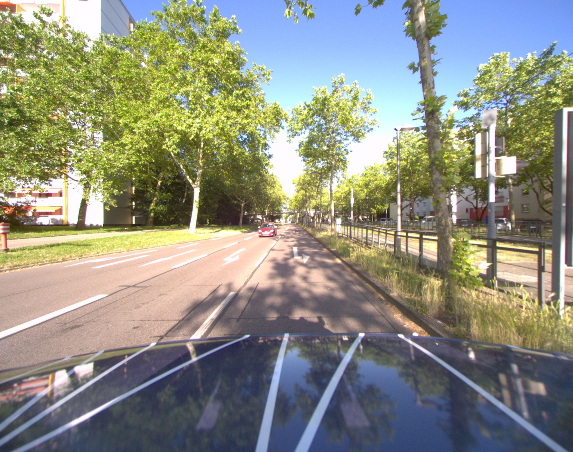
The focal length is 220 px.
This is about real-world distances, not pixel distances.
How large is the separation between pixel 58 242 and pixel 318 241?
1646 centimetres

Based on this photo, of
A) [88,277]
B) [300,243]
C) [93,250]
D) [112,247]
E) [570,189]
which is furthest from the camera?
[300,243]

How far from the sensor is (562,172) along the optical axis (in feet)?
8.79

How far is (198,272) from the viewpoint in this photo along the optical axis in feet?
25.1

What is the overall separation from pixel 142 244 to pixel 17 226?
11084 mm

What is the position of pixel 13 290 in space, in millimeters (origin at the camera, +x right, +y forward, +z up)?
(-7521, 6120, -1758)

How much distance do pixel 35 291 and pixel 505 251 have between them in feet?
34.4

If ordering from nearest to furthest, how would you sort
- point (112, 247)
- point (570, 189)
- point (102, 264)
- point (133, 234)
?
point (570, 189), point (102, 264), point (112, 247), point (133, 234)

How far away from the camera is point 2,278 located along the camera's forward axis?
7.45 meters

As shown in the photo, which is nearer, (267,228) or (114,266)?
(114,266)

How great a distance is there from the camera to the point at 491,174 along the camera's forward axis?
4.92 m

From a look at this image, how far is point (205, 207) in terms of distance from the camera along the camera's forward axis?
44.0 m

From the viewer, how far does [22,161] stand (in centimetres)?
1540

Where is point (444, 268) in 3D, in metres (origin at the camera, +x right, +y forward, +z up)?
(2.58, 3.65, -0.69)

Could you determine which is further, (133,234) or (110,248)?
(133,234)

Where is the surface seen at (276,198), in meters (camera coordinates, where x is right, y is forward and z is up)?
(-2.67, 55.42, 7.00)

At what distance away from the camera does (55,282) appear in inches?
268

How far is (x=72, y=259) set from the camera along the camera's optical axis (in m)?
9.97

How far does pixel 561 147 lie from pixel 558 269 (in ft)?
4.91

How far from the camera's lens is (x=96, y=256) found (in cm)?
1099

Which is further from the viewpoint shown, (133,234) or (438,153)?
(133,234)

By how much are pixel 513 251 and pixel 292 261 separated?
6749 mm

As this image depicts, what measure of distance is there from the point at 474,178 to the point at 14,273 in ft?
48.6
